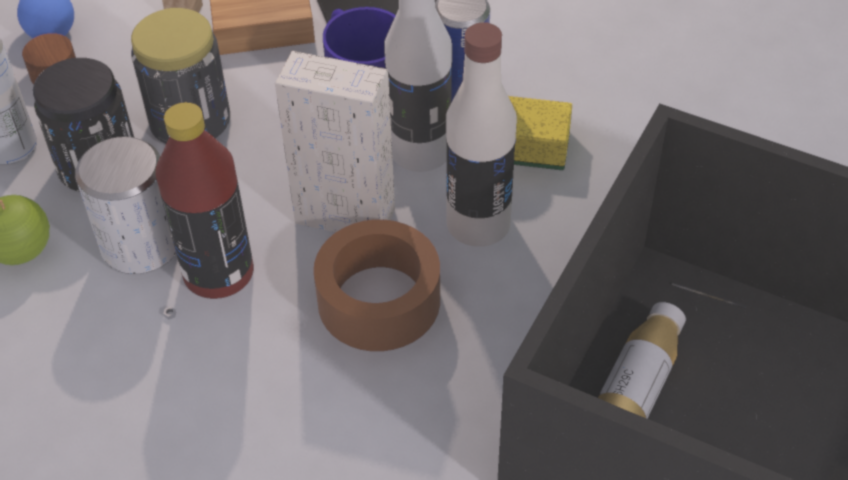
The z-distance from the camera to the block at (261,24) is 133.0 cm.
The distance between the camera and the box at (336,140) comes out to 109.6 cm.
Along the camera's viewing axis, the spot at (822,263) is 108.1 cm out.
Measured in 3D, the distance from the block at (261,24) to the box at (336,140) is 28.9 cm.
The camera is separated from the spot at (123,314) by 113.9 cm.
